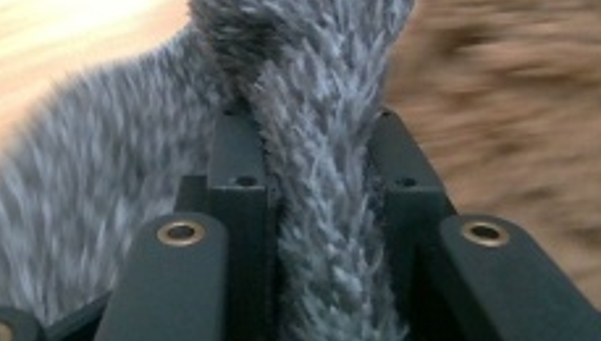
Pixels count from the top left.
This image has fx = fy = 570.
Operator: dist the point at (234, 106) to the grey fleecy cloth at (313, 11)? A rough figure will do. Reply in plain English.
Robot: I get 1 inch.
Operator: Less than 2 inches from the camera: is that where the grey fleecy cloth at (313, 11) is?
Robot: No.
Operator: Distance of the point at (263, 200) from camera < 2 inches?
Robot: No.
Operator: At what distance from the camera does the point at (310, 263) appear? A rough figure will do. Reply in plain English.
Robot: Approximately 3 inches.
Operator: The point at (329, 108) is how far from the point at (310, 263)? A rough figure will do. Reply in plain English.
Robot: Close to 1 inch.
